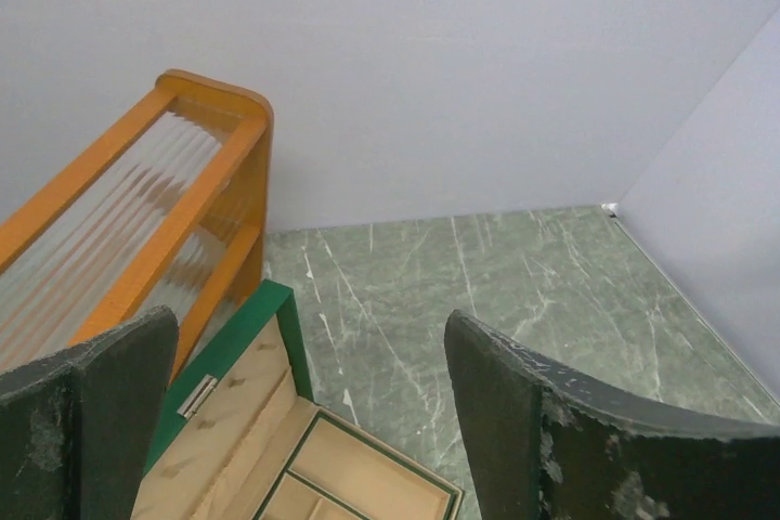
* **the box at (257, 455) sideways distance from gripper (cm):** 6.1 to the left
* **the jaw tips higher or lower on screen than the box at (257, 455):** higher
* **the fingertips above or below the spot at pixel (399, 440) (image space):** above
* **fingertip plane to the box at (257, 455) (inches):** 2.2
